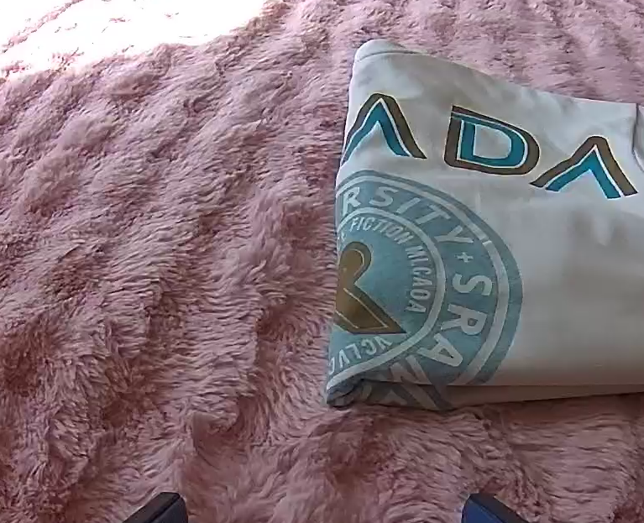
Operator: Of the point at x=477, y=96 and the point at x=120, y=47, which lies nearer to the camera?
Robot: The point at x=477, y=96
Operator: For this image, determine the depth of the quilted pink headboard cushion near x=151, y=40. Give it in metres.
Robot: Quilted pink headboard cushion not visible
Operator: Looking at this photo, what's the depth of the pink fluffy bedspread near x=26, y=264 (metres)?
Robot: About 0.413 m
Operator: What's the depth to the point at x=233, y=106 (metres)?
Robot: About 0.540 m
